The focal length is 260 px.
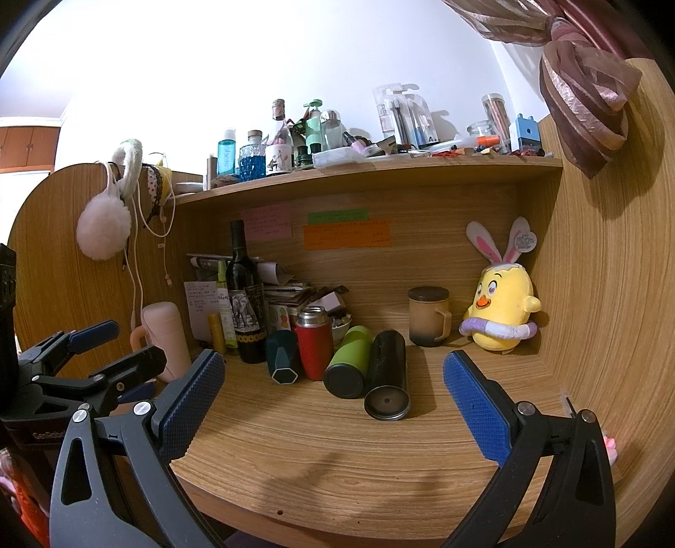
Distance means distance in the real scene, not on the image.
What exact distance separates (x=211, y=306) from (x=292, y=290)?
0.198 metres

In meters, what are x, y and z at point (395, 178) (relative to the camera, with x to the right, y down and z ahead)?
(0.112, -0.181, 0.436)

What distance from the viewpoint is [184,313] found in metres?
0.552

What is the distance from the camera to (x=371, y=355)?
0.429 m

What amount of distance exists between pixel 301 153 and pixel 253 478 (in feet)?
1.759

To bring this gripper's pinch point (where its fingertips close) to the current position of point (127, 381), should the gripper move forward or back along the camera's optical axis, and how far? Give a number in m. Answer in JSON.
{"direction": "back", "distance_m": 0.029}

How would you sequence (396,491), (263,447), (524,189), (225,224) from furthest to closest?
(225,224) → (524,189) → (263,447) → (396,491)

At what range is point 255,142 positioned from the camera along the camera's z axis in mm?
449

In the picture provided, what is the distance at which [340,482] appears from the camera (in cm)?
22.3

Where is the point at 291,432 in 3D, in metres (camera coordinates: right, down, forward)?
(-0.057, 0.212, 0.314)

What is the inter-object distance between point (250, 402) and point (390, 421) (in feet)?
0.748

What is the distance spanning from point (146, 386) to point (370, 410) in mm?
394

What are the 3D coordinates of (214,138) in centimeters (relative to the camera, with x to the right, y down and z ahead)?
(-36.4, -43.7, 66.1)

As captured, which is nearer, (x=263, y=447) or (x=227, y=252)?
(x=263, y=447)

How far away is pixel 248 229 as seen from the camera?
0.678 meters

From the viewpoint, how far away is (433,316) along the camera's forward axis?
1.651 ft

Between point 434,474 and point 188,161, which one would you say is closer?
point 434,474

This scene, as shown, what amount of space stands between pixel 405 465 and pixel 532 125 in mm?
578

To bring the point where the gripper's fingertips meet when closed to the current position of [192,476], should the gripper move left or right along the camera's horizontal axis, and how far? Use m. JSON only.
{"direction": "left", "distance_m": 0.171}

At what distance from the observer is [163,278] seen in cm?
48.9

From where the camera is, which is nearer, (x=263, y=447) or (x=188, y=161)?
(x=263, y=447)

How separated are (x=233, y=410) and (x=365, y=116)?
2.250 feet

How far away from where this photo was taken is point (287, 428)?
1.053 feet

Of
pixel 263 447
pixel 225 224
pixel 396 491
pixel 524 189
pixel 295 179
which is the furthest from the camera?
pixel 225 224

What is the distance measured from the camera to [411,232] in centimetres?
57.2

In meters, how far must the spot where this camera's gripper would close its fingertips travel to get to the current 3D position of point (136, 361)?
0.115

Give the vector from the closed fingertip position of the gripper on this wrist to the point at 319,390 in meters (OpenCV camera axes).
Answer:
(-0.025, 0.154, 0.289)
